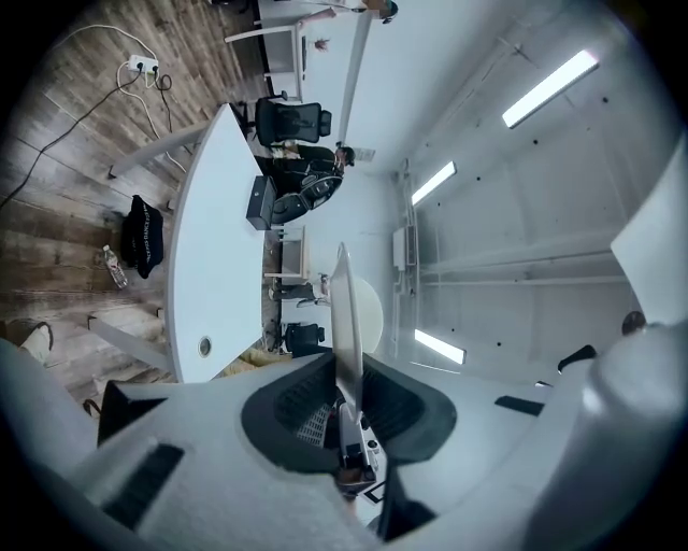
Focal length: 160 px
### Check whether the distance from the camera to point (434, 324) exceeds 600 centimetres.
No

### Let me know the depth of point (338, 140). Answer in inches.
112.9 inches

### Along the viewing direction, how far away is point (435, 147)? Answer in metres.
2.334 metres

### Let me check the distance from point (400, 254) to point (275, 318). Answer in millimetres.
3069 millimetres

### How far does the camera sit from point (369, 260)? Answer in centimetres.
383.5 centimetres

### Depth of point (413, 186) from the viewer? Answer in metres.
3.144 metres

